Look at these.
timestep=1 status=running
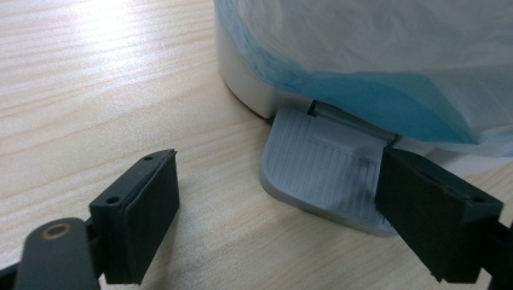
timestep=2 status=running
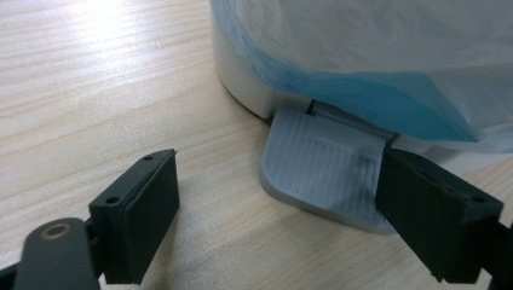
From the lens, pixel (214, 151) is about 12.0 cm away.
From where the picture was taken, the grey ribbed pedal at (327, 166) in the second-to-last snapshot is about 9.8 cm away.
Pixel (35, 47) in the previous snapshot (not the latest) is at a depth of 13.5 cm.
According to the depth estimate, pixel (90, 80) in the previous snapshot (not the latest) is 13.0 cm from the camera.
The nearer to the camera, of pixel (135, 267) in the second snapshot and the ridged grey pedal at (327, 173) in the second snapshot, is pixel (135, 267) in the second snapshot.
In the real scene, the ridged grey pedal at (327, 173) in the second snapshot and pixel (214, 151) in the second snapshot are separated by 5.0 cm, point to point.
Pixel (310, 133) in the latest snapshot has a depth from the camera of 11.4 cm.
